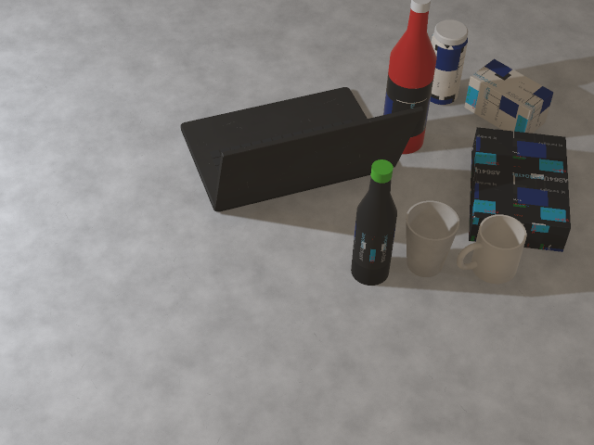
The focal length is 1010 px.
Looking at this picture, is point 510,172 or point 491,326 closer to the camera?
point 491,326

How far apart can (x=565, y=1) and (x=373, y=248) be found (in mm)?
875

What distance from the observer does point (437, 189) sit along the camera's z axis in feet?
5.615

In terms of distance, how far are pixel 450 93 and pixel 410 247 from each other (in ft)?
1.337

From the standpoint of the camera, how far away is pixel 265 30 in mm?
1992

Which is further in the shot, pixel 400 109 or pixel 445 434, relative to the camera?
pixel 400 109

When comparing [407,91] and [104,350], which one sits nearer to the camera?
[104,350]

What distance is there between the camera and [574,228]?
1.659 m

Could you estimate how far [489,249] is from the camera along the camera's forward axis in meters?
1.528

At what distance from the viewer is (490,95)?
5.863 feet

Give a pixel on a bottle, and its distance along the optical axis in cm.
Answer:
(375, 228), 147.0 cm

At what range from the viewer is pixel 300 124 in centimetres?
179.4

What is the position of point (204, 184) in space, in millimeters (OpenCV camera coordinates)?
(-155, -63, 1693)

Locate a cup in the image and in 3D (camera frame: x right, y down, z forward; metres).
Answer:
(432,226), at (0.213, 0.007, 1.582)

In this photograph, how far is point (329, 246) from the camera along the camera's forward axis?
63.87 inches

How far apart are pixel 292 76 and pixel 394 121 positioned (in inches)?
15.57

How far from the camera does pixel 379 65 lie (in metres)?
1.927

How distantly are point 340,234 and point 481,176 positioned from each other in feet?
0.819

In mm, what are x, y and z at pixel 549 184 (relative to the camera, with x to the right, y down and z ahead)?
(411, -63, 1643)
